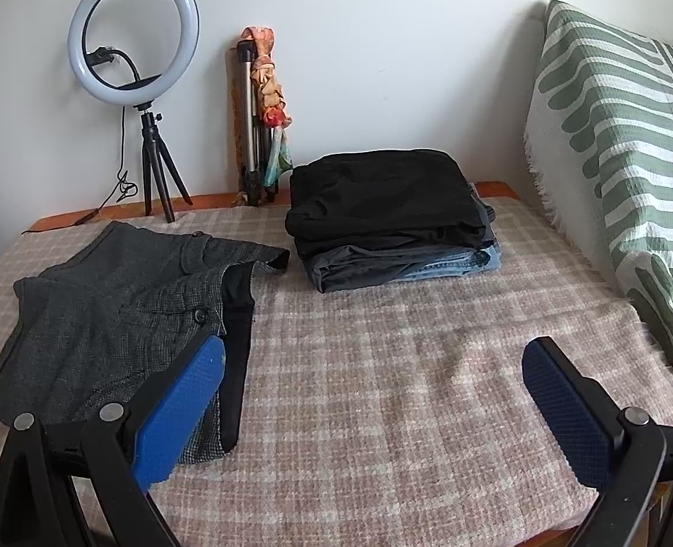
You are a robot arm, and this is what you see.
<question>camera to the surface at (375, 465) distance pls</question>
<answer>Roughly 26.8 centimetres</answer>
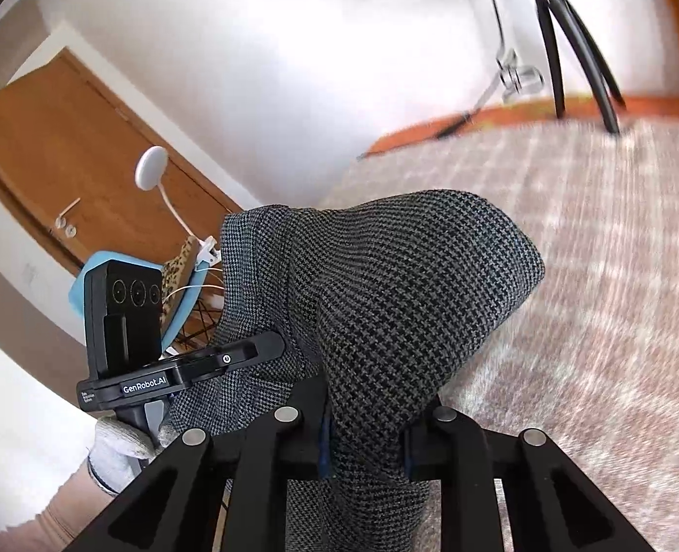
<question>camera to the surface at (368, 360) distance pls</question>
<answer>Roughly 8.2 centimetres</answer>
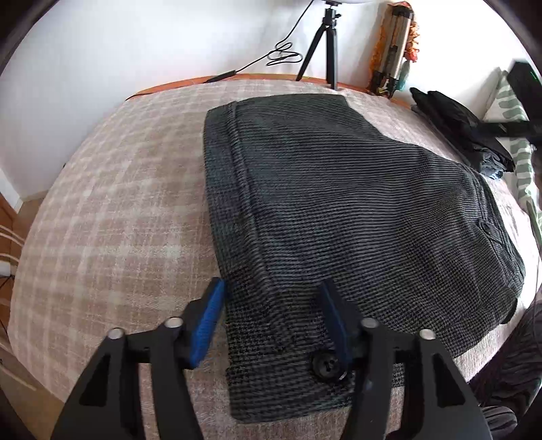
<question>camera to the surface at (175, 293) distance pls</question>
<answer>Roughly 13.3 centimetres</answer>
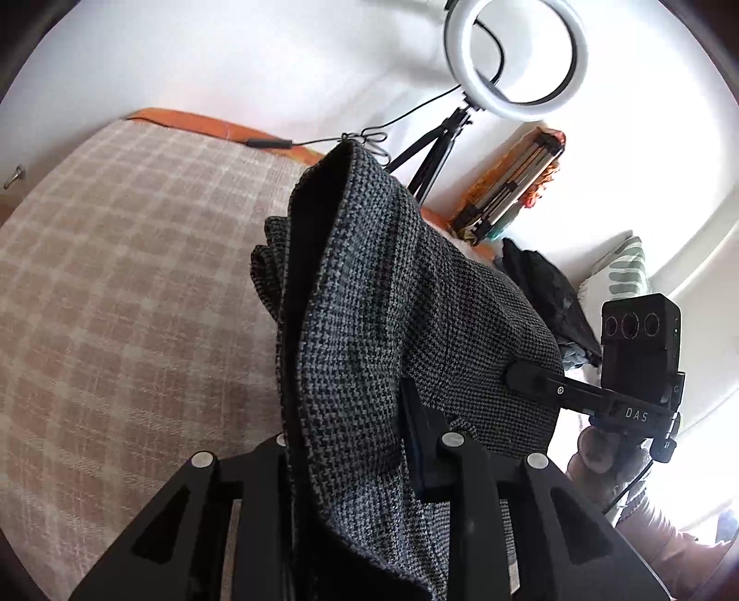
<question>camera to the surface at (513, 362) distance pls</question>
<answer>Roughly 14.3 centimetres</answer>
